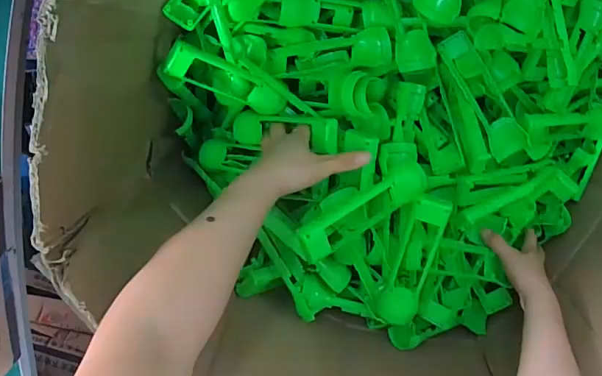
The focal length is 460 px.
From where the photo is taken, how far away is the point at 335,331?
0.579 m

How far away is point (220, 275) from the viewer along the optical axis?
360 millimetres

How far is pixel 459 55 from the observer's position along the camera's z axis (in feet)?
1.756

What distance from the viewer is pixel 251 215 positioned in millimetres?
407

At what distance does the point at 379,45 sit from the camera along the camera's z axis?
0.528 meters

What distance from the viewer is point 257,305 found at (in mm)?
552

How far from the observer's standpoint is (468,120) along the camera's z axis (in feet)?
1.712

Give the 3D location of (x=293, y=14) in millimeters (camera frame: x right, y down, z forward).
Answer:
(-7, -211, 525)

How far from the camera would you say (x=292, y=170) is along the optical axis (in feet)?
1.478

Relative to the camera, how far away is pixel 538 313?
43.4 cm

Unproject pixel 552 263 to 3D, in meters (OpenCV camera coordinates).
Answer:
(0.376, 0.102, 0.597)

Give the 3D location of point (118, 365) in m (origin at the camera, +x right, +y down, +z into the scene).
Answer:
(-0.111, 0.106, 0.245)
